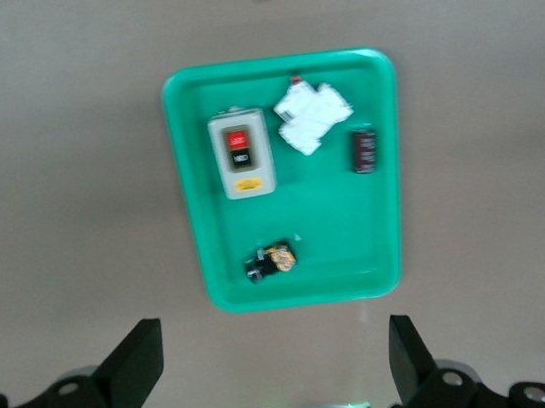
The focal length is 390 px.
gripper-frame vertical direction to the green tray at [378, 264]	down
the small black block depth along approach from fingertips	31 centimetres
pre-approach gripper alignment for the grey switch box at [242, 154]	6 centimetres to the left / 7 centimetres up
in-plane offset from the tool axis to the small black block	8 centimetres to the right / 7 centimetres up
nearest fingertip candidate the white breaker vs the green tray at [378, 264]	the white breaker
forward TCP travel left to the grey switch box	28 centimetres
